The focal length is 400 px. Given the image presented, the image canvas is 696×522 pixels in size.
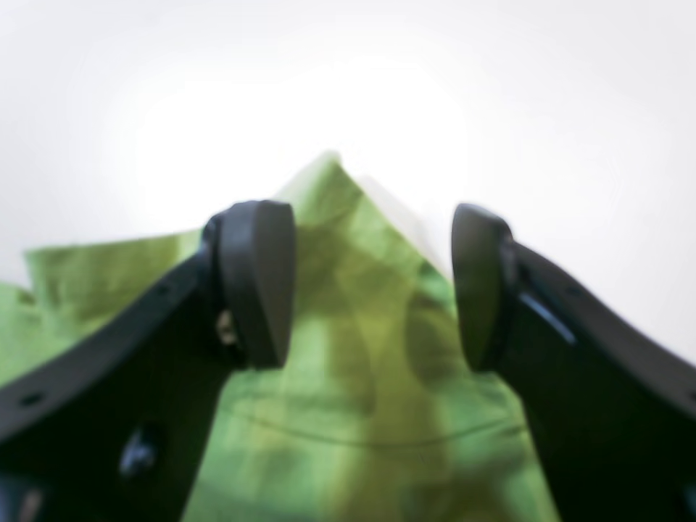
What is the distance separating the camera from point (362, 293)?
14.8cm

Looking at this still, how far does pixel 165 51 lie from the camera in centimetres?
19.3

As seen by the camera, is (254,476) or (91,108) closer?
(254,476)

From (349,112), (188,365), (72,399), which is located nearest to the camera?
(72,399)

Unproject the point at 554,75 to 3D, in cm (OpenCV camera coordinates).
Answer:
(7.9, -7.1, 14.7)

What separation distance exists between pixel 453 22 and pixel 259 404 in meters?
0.17

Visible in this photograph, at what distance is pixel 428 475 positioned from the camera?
0.432 feet

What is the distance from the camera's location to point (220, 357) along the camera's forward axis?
0.294 feet

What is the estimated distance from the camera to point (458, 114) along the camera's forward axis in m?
0.15

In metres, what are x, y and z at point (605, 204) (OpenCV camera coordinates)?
(0.091, -0.020, 0.135)

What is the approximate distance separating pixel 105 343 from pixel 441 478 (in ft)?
0.37

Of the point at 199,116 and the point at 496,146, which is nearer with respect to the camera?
the point at 496,146

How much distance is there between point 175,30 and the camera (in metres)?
0.19

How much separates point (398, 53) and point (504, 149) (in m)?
0.06

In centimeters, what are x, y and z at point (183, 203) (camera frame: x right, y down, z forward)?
(-7.1, -2.5, 17.6)

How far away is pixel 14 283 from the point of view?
189 mm

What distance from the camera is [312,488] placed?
0.14 meters

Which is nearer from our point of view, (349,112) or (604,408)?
(604,408)

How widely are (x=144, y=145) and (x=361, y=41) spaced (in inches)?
4.24

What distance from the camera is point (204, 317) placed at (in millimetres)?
84

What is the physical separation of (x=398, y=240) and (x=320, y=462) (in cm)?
8.5

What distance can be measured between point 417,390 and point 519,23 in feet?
0.48

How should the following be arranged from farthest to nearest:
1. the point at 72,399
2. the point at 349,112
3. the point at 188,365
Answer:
1. the point at 349,112
2. the point at 188,365
3. the point at 72,399
